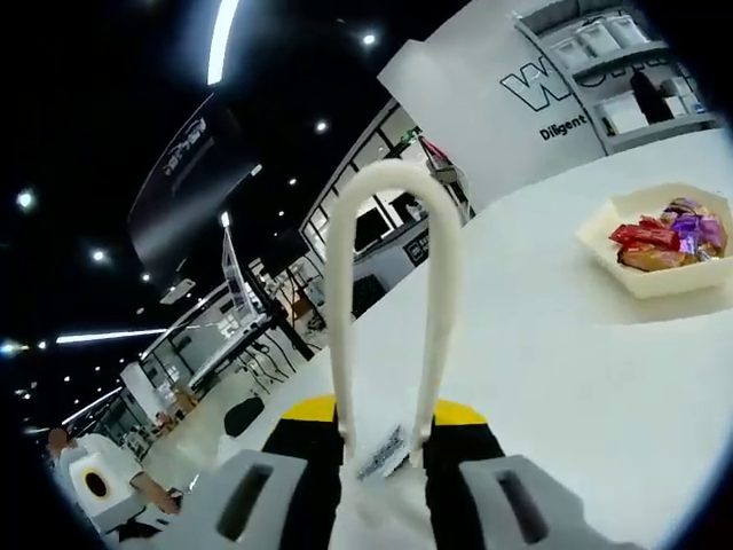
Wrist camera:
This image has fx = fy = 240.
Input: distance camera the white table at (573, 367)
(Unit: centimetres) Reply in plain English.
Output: Close to 11.9 cm.
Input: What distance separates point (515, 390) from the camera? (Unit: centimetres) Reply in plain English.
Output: That's 14.1 cm.
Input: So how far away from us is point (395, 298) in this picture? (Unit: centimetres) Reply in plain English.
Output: Around 51.1 cm.
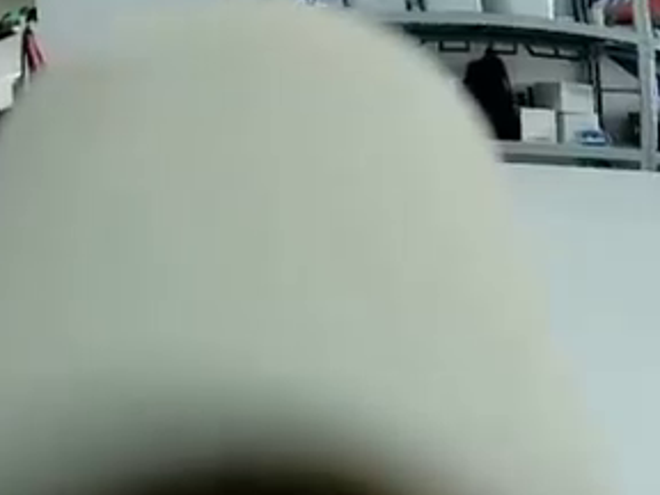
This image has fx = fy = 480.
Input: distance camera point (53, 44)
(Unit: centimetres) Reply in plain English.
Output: Close to 217.2 cm.
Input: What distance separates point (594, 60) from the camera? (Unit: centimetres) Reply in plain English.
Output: That's 229.1 cm.
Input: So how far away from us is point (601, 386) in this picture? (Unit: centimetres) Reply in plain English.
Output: Around 20.7 cm.
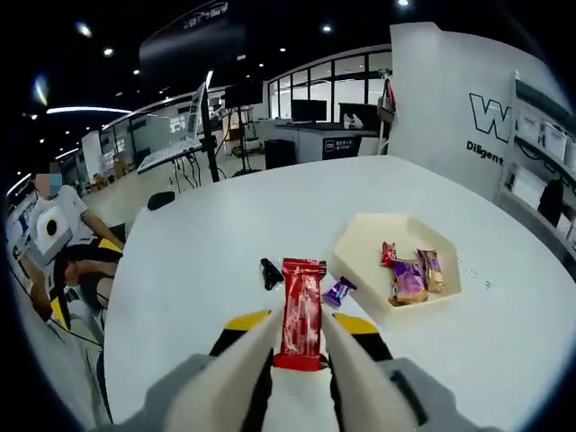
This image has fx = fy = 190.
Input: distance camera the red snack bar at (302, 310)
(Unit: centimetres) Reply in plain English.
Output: Close to 12.1 cm.
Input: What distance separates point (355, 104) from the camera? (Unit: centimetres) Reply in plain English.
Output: That's 269.9 cm.
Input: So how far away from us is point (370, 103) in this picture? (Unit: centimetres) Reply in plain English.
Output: Around 283.8 cm.
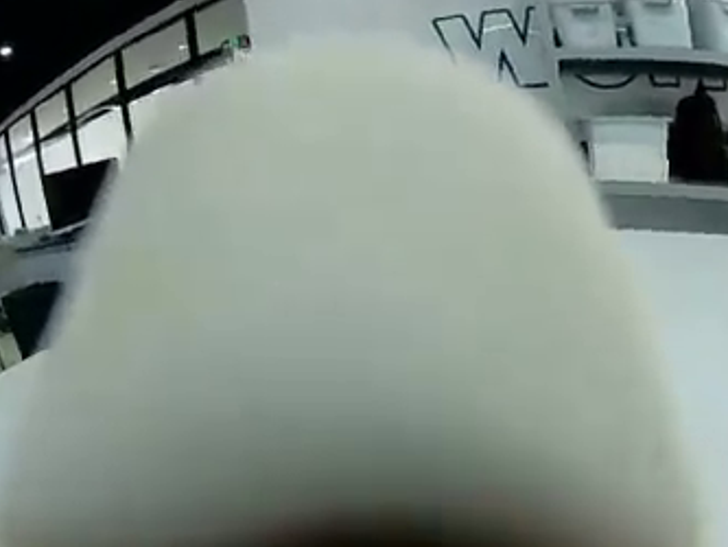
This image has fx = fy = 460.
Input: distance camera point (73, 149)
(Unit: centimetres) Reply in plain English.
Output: Close to 410.7 cm.
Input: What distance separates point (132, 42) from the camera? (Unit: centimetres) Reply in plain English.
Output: That's 348.8 cm.
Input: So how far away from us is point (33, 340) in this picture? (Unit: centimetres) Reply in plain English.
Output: Around 206.3 cm.
